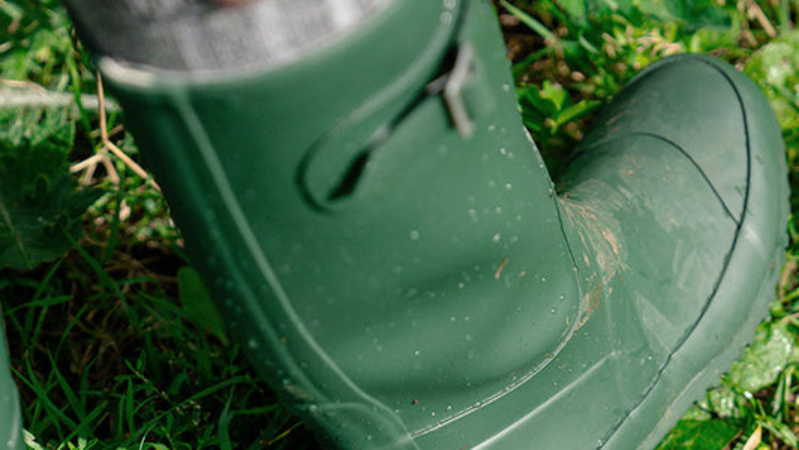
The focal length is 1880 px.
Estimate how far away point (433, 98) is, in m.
0.67
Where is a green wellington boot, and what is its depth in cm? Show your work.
Pixel: (474, 272)
Endpoints: (102, 62), (672, 422)
Size in the image = √((672 - 102)² + (422 - 62)²) = 674 px
True size ≈ 27.0 cm
Distance = focal length × true size / size in the image = 1880 × 27.0 / 674 = 75.3 cm
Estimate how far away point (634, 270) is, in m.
0.83
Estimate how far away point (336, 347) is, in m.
0.73
